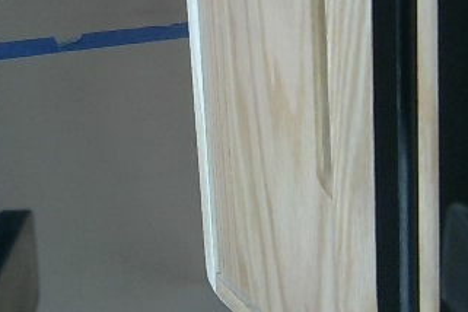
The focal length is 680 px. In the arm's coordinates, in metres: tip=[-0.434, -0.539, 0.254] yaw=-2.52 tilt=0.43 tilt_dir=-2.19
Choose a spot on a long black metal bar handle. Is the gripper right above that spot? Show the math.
Long black metal bar handle: pixel (395, 83)
Where the gripper would land: (43, 102)
Error right in the image ≈ 0.052 m
Error up in the image ≈ 0.030 m
Image right, in the arm's axes = (cos(yaw), sin(yaw)) = (cos(-2.52), sin(-2.52)) = (-0.813, -0.582)
Image up, in the arm's axes = (-sin(yaw), cos(yaw)) = (0.582, -0.813)
Move = error right × image right + error up × image up = 0.052 × (-0.813, -0.582) + 0.030 × (0.582, -0.813) = (-0.025, -0.055) m
New position = tip + move = (-0.434, -0.539) + (-0.025, -0.055) = (-0.459, -0.594) m
Distance to move = √((-0.025)² + (-0.055)²) = 0.060 m
Lined up (within 0.02 m)? 0.060 ≥ 0.02, so no
